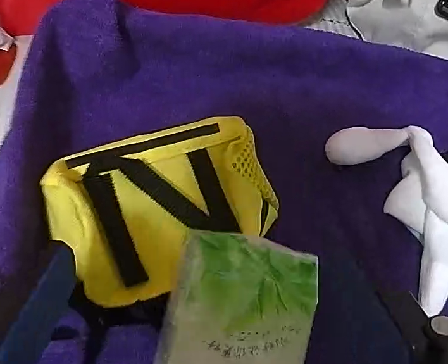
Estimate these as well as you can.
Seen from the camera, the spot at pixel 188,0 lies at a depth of 218 mm.
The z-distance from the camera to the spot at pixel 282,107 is 231 mm.
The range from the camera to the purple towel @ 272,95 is 233 mm.
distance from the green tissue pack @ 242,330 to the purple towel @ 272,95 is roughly 148 mm
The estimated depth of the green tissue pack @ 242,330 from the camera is 132 mm.
